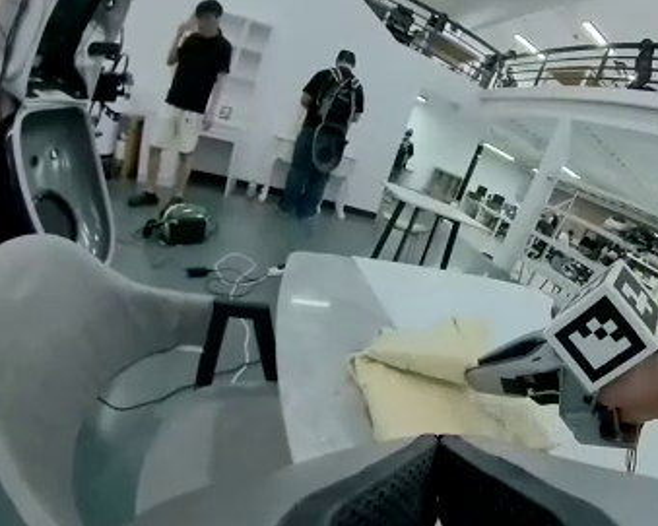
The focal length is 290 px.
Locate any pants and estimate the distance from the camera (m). (422,373), 0.34 m
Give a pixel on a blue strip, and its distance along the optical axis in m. I can't see the blue strip here.
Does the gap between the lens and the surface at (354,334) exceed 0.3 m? Yes.
